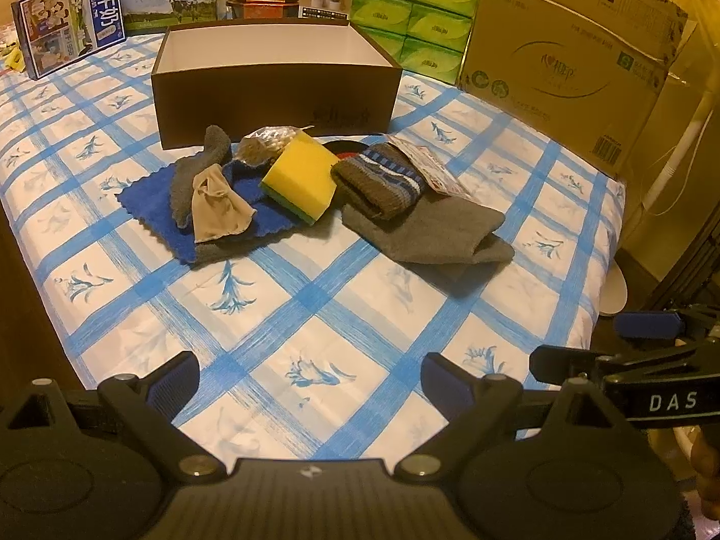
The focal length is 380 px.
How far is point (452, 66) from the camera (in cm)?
70.4
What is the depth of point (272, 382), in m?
0.31
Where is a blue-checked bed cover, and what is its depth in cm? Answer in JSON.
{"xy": [309, 334], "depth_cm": 34.1}
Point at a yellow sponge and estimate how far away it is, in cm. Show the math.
Position in the image: (300, 183)
Opposite edges: (278, 157), (332, 197)
Size in the image = √((332 − 278)² + (197 − 157)²) = 67 px
Actual size ≈ 7.0 cm
Distance = focal length × actual size / size in the image = 380 × 7.0 / 67 = 39.7 cm
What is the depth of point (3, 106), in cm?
59.6
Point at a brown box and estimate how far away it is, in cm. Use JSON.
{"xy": [238, 75], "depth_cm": 43.4}
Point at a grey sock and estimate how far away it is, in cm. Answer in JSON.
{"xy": [215, 144], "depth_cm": 45.1}
